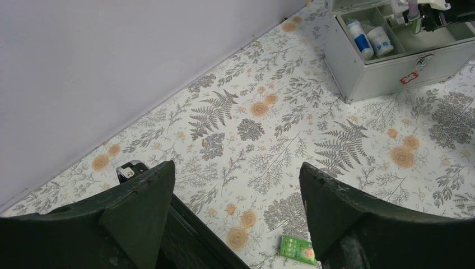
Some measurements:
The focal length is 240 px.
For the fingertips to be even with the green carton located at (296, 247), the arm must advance 4 cm.
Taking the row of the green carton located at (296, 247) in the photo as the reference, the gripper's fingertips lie above it.
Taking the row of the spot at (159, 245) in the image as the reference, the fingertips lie above it.
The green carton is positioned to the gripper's right.
